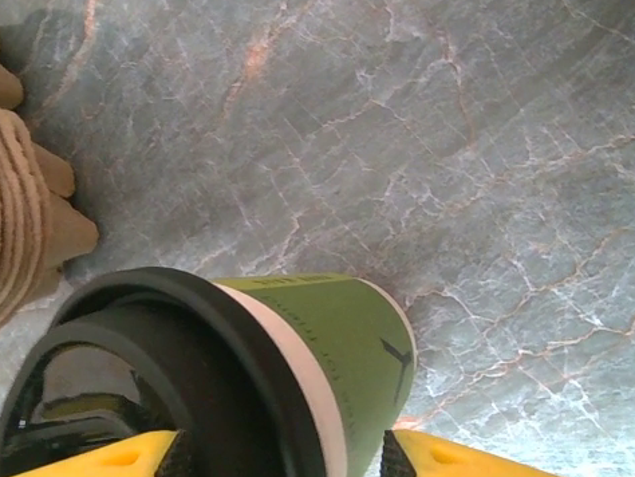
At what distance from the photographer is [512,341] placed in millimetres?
190

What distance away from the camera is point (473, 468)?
0.243 feet

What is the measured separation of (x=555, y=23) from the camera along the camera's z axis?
0.588 feet

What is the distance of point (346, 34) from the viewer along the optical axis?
213mm

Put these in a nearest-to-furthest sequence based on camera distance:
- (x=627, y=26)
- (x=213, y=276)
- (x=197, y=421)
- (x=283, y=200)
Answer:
1. (x=197, y=421)
2. (x=627, y=26)
3. (x=283, y=200)
4. (x=213, y=276)

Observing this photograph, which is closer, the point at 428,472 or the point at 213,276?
the point at 428,472

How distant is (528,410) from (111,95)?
0.805 ft

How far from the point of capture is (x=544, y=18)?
0.18 meters

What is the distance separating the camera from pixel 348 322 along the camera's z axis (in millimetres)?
150

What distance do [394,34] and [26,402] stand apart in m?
0.17

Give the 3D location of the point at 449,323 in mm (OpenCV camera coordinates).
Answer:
(49, 32, 200)

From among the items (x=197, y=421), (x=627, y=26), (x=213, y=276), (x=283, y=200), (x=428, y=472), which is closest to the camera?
(x=428, y=472)

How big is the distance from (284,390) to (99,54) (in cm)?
24.2

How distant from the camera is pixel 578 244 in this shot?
179 mm

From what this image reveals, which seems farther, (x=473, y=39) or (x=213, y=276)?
(x=213, y=276)

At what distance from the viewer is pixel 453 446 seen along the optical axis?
0.267ft

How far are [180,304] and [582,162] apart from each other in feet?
0.46

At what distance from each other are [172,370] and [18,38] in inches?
11.75

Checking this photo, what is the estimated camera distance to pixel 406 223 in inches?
8.09

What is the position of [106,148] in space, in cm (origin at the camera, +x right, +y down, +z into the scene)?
(-11.5, -4.9, 27.9)

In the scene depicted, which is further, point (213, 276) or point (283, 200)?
point (213, 276)

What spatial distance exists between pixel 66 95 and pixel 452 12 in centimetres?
21.5

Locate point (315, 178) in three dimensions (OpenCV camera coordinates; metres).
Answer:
(-0.001, -0.025, 0.222)
